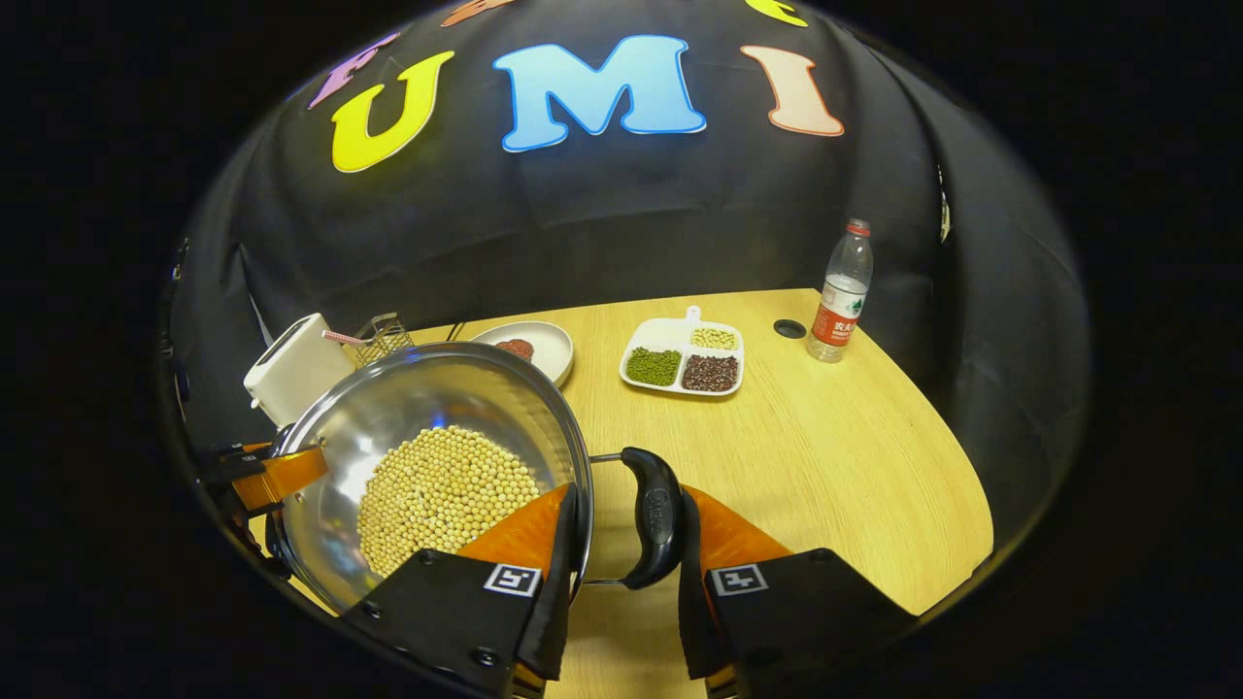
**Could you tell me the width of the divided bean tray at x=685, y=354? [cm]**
16.6cm.

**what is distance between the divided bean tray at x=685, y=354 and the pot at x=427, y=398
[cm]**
31.7cm.

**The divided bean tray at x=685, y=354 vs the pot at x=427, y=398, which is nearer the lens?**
The pot.

